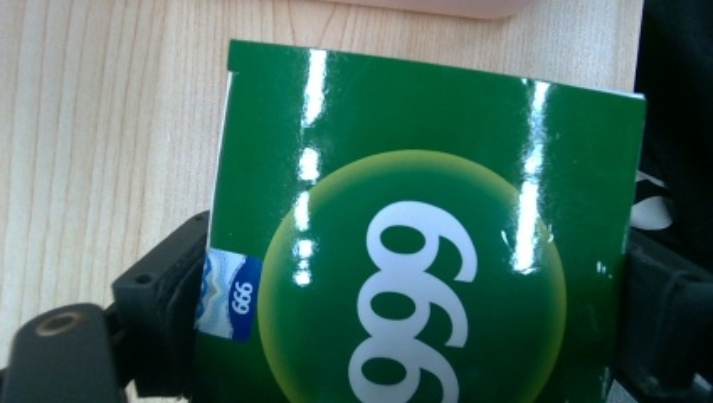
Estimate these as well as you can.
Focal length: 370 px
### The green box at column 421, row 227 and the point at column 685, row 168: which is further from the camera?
the point at column 685, row 168

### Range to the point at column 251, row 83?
6.1 cm

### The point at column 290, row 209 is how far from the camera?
6.3 cm

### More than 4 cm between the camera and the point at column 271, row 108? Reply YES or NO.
YES

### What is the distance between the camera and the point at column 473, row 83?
6.0 cm

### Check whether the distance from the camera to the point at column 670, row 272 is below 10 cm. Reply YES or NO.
YES

